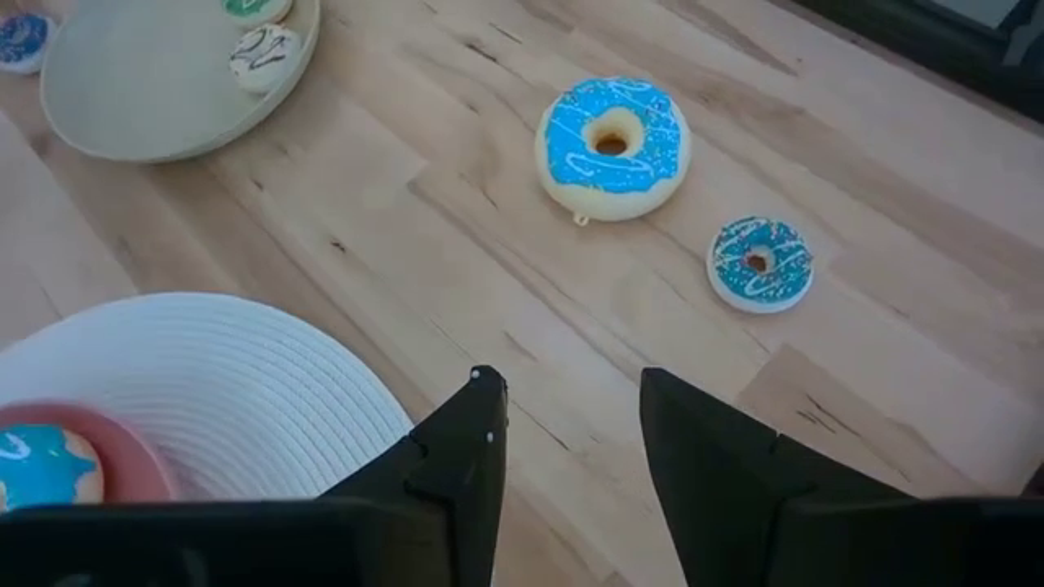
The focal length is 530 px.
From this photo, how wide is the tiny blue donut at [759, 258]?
2 inches
